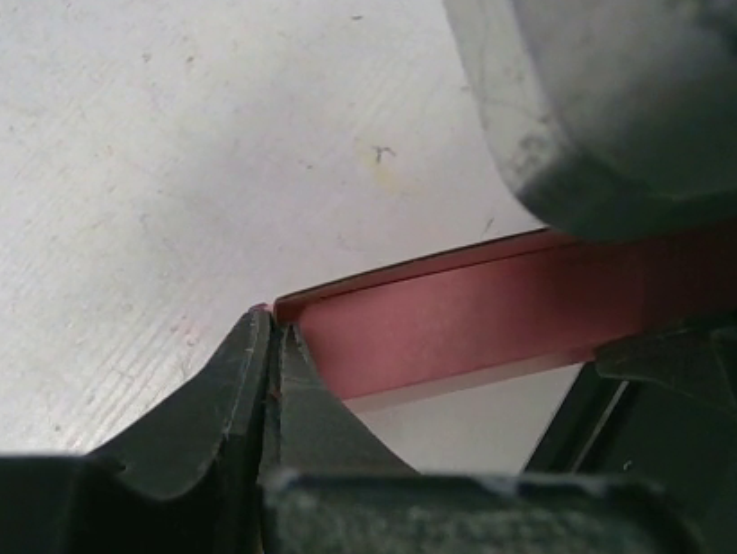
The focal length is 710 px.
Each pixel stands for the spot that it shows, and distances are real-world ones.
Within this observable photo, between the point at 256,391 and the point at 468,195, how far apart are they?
0.623 ft

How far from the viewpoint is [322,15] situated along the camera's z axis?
287mm

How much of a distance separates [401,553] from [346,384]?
127 mm

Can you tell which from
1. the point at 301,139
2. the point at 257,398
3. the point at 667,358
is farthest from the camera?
the point at 301,139

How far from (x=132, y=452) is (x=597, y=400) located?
22.0 centimetres

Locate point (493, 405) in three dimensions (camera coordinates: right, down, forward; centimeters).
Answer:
(4.4, 4.6, 25.9)

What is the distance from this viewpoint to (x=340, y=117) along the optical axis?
0.277m

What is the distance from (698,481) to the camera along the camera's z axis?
26.3cm

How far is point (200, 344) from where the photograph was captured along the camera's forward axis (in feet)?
0.815

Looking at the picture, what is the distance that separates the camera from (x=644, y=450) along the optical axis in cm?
26.3

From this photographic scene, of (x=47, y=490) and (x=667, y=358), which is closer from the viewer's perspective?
(x=47, y=490)

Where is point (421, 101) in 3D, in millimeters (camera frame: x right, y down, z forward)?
(21, -70, 284)

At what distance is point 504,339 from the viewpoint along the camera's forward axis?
0.530 feet

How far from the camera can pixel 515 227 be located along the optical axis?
27.7 cm

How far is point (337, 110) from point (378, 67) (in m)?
0.026

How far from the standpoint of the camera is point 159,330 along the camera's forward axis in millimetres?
247

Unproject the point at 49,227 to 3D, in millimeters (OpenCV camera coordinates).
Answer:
(-118, -18, 250)

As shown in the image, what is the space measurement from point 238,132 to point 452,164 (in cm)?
8.4

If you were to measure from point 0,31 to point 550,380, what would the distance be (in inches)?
9.92

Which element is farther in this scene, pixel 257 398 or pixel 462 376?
pixel 462 376

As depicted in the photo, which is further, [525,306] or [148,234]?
[148,234]

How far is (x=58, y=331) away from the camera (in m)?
0.242

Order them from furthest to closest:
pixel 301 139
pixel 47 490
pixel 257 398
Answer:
pixel 301 139
pixel 257 398
pixel 47 490
